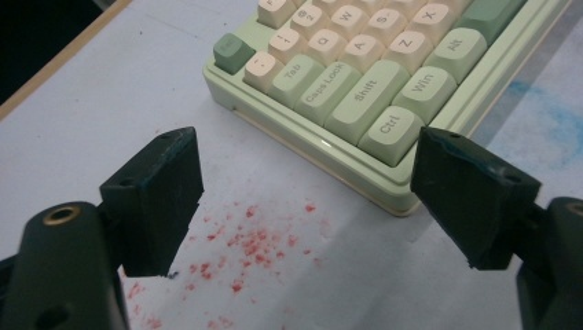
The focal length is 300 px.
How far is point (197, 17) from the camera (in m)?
0.271
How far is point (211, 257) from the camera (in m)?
0.150
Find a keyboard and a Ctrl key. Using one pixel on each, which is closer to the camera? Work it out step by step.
Keyboard: at (341, 72), depth ≈ 13.8 cm
Ctrl key: at (391, 135), depth ≈ 11.6 cm
Comparison: 11.6 < 13.8
Closer to the camera: Ctrl key
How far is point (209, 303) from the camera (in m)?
0.139
